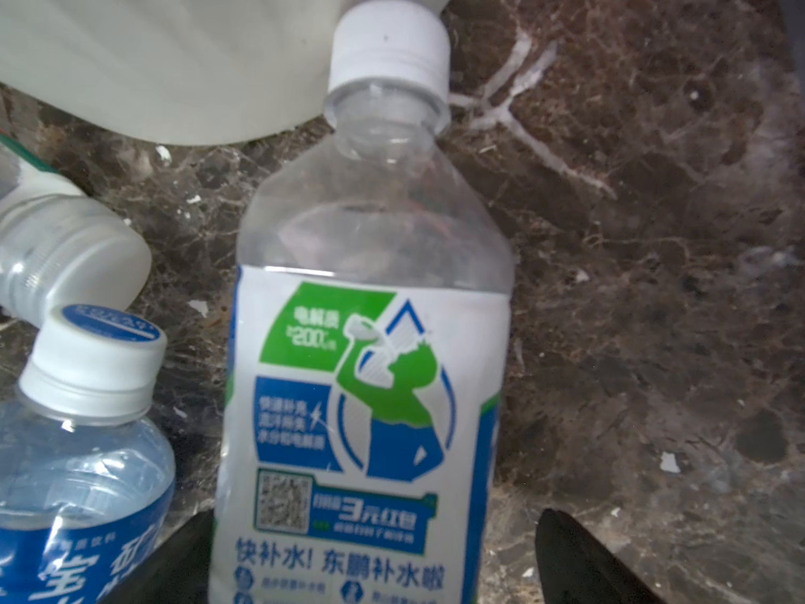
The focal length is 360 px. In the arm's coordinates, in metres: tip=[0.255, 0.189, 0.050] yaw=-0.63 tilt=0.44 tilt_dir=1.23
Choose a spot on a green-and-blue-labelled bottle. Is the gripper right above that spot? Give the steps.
Green-and-blue-labelled bottle: at (364, 411)
Spot straight below the gripper: (373, 531)
Offset right in the image: about 0.003 m
Offset up in the image: about 0.038 m
Image right, in the arm's axes = (cos(yaw), sin(yaw)) = (cos(-0.63), sin(-0.63)) = (0.808, -0.589)
Image up, in the arm's axes = (-sin(yaw), cos(yaw)) = (0.589, 0.808)
Move = offset right * image right + offset up * image up = 0.003 * (0.808, -0.589) + 0.038 * (0.589, 0.808) = (0.025, 0.029) m
Target = tip + move = (0.255, 0.189) + (0.025, 0.029) = (0.280, 0.218) m
Distance to move = sqrt(0.025^2 + 0.029^2) = 0.038 m
Lined up (within 0.02 m)? 0.038 >= 0.02, so no
